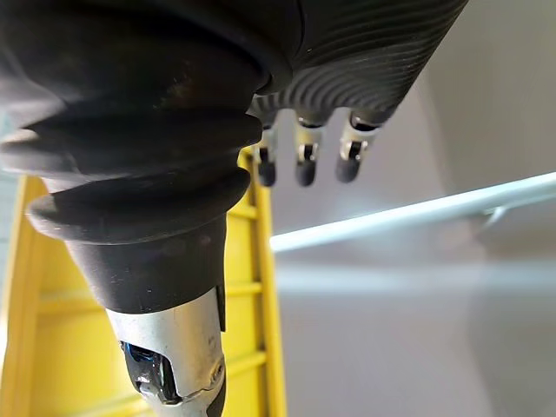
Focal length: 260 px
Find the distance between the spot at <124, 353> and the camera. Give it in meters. 0.068 meters.
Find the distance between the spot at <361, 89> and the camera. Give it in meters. 0.089 meters.
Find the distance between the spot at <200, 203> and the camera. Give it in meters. 0.058 meters.
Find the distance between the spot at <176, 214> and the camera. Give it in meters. 0.055 meters.
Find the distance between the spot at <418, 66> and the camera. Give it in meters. 0.084 meters.
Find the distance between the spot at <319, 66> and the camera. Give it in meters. 0.075 meters.
